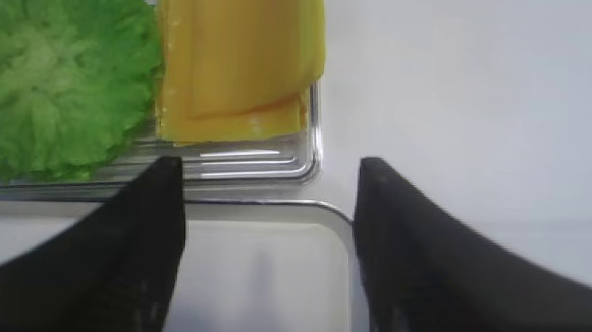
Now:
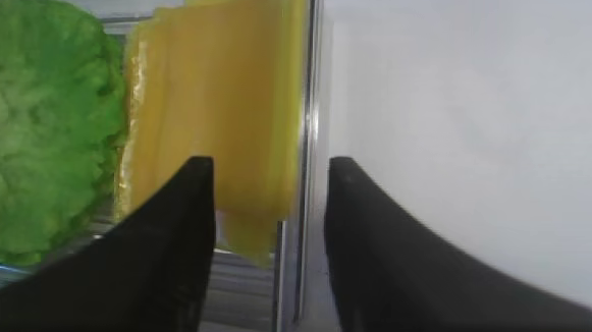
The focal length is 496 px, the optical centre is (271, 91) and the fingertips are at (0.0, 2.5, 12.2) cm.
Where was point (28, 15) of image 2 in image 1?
out of view
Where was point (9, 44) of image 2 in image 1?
[54, 5]
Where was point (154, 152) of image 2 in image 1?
[190, 81]
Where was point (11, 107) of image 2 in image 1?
[59, 55]
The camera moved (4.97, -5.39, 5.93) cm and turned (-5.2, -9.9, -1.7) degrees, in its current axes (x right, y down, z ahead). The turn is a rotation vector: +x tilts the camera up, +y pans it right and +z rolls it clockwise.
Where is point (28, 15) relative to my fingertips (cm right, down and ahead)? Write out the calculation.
Match in image 1: out of view, so can't triangulate
Estimated depth: about 22.9 cm
Right of the camera = (x - centre x) * depth / focal length = (28 - 271) * 22.9 / 496 = -11.2 cm
Down from the camera = (y - centre y) * depth / focal length = (15 - 91) * 22.9 / 496 = -3.5 cm
From the fingertips = (right, down, depth) - fingertips = (-11.2, -3.5, 22.9) - (0.0, 2.5, 12.2) = (-11.2, -6.0, 10.7) cm
Between the fingers? no
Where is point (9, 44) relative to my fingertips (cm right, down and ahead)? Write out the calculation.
Match in image 1: (54, 5)
Lens distortion: small
Without the rotation = (54, 5) rotated by (5.2, 9.9, 1.7) degrees = (150, -41)
Parallax in x = 150 - 9 = 141 px
Pixels from centre = 150 - 271 = -121 px
Depth = (focal length * move right - pixels from centre * move ahead) / parallax = (496 * 4.97 - (-121) * 5.93) / 141 = (2465.12 - (-717.53)) / 141 = 3182.65 / 141 = 22.6 cm
Right of the camera = (x - centre x) * depth / focal length = (9 - 271) * 22.6 / 496 = -11.9 cm
Down from the camera = (y - centre y) * depth / focal length = (44 - 91) * 22.6 / 496 = -2.1 cm
From the fingertips = (right, down, depth) - fingertips = (-11.9, -2.1, 22.6) - (0.0, 2.5, 12.2) = (-11.9, -4.6, 10.4) cm
Between the fingers? no
